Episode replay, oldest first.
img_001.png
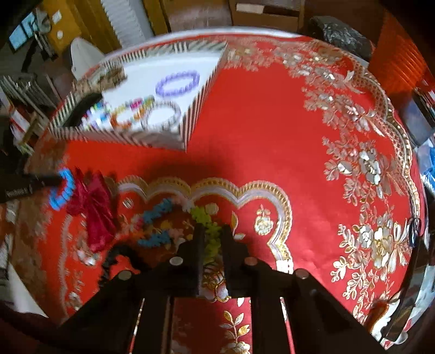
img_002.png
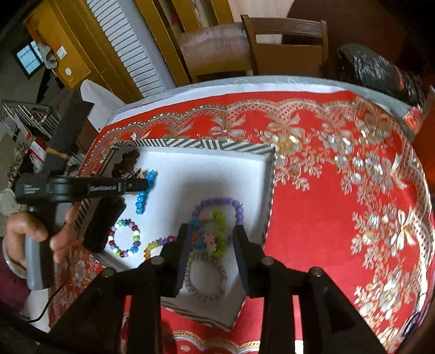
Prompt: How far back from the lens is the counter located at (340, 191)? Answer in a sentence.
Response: Its depth is about 18.5 centimetres.

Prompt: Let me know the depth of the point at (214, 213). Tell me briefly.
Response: 21.5 centimetres or so.

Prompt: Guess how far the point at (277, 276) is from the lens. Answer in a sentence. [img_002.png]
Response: That's 6.4 centimetres.

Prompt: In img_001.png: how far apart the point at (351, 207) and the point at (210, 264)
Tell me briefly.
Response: About 15.6 centimetres apart.

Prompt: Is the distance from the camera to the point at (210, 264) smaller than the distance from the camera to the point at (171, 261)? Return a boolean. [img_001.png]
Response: false

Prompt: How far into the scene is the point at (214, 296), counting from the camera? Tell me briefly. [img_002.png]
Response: 16.7 centimetres from the camera.

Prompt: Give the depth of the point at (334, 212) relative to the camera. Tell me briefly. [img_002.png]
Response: 17.5 centimetres, roughly.

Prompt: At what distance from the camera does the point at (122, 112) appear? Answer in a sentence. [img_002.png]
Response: It's roughly 48.1 centimetres from the lens.

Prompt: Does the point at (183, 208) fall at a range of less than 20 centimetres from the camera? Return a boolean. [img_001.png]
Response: true

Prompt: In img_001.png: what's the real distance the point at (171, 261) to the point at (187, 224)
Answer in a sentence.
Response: It comes to 6.9 centimetres.

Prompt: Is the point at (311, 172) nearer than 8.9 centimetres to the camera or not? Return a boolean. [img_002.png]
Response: false

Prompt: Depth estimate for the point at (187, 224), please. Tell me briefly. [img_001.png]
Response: Approximately 14.6 centimetres.

